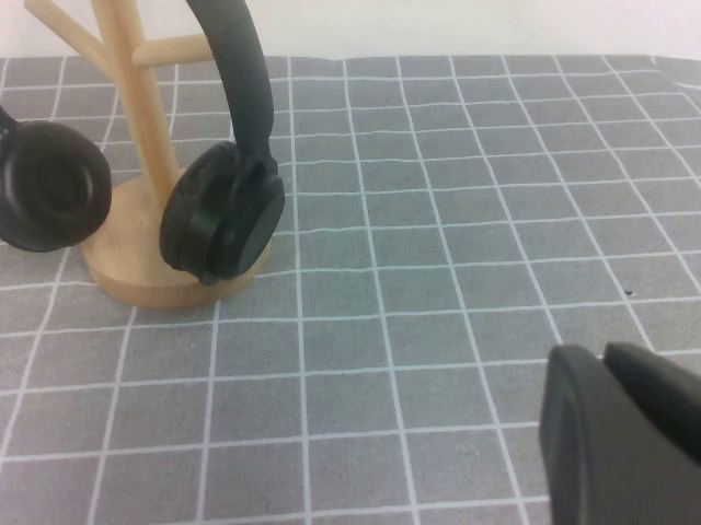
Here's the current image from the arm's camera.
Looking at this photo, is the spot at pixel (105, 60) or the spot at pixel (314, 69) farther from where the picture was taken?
the spot at pixel (314, 69)
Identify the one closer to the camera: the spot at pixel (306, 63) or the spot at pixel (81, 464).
the spot at pixel (81, 464)
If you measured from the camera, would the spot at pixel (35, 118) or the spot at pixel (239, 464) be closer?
the spot at pixel (239, 464)
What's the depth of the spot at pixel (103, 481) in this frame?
30.7 cm
